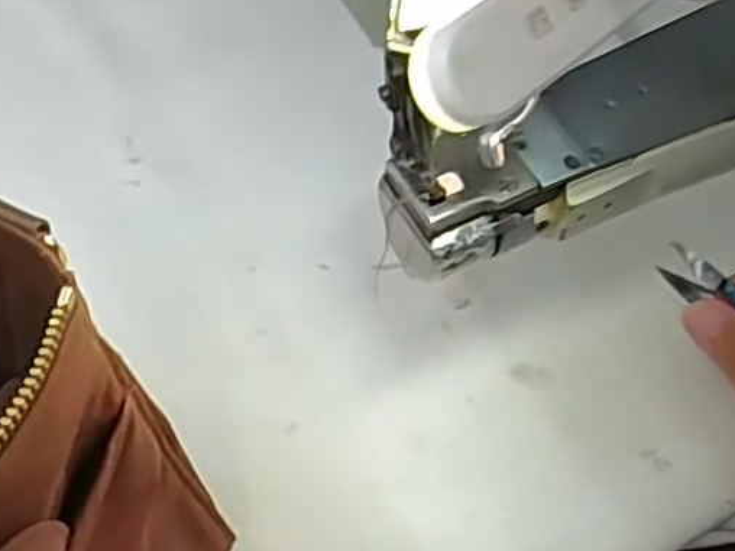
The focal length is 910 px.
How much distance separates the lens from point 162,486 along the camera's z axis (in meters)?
0.31

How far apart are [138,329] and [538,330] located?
0.20 metres

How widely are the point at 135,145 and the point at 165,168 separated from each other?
0.02 metres

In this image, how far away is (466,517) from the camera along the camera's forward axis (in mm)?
410

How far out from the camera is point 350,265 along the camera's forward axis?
1.554 ft

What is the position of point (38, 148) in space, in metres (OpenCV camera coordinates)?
(-0.183, -0.070, 0.525)

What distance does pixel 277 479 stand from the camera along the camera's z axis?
1.368 feet

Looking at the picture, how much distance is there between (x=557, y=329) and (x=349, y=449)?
0.12 meters

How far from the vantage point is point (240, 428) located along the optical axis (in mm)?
431

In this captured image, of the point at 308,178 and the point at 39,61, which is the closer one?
the point at 308,178

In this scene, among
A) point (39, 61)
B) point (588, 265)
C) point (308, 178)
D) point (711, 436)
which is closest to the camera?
point (711, 436)

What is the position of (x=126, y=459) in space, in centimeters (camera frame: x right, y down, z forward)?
(-7.3, 5.6, 28.0)

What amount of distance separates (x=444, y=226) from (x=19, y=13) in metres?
0.37

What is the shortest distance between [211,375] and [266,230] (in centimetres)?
8.8

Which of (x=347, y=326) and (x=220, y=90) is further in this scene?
(x=220, y=90)

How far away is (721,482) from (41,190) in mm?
382

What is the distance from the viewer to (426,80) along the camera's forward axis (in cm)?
19.4

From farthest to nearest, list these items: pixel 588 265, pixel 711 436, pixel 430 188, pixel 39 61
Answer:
pixel 39 61
pixel 588 265
pixel 711 436
pixel 430 188

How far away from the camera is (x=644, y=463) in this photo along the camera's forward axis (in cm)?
41.4

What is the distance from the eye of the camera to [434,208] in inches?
12.65

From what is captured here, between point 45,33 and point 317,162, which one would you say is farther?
point 45,33

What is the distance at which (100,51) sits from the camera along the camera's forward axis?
551mm

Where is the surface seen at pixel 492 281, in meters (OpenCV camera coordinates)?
(0.063, 0.003, 0.457)
